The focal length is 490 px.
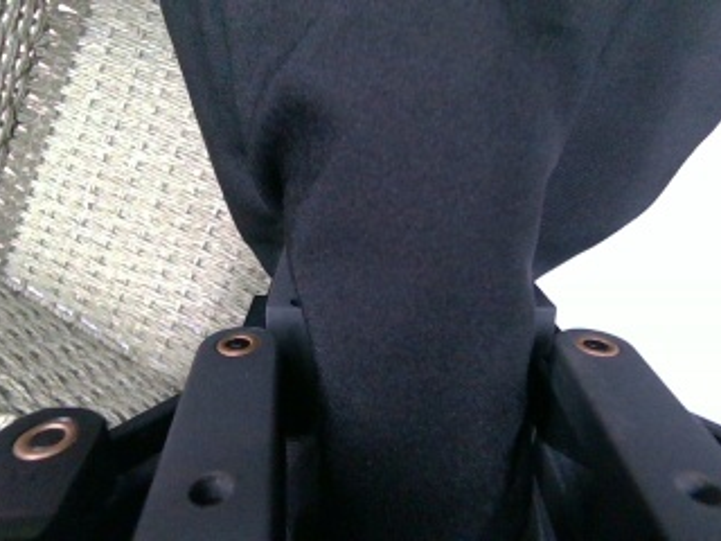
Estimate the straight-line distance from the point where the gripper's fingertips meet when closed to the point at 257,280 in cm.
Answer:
23.1

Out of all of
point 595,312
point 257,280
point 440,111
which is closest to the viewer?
point 440,111

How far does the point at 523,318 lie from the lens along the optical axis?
0.243ft

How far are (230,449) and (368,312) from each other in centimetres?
2.8

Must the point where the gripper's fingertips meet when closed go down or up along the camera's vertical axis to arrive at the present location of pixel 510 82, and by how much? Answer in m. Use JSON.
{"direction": "up", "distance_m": 0.030}

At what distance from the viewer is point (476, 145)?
0.234 ft

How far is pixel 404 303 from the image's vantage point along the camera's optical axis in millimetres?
72

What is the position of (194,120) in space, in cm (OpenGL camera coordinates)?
(-11.3, 10.2, -33.1)

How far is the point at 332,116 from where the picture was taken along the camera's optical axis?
73mm

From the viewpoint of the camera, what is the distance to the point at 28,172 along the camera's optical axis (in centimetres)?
36.5

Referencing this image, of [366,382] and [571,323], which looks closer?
[366,382]

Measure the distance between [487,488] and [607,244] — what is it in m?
0.25

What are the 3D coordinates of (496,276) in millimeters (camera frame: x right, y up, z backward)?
(20, -1, -72)

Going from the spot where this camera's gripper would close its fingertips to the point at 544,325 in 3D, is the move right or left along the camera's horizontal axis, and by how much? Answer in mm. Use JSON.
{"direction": "right", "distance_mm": 21}

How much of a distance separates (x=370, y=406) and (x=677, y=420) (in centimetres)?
3.9

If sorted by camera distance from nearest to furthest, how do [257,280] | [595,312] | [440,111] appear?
[440,111] → [595,312] → [257,280]

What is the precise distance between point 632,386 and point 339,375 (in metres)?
0.04

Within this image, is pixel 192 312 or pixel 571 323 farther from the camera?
pixel 192 312

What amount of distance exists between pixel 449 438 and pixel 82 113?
37.8cm

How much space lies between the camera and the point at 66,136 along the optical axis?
35.5cm

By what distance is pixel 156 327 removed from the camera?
0.35 meters

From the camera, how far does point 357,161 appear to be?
0.07 metres

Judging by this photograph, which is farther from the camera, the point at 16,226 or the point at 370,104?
the point at 16,226

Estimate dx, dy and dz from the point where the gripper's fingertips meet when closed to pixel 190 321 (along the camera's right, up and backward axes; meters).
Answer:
(-0.129, -0.034, -0.231)

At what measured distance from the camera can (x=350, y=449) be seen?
0.241ft

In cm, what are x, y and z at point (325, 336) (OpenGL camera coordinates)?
(-0.5, -1.0, -7.5)
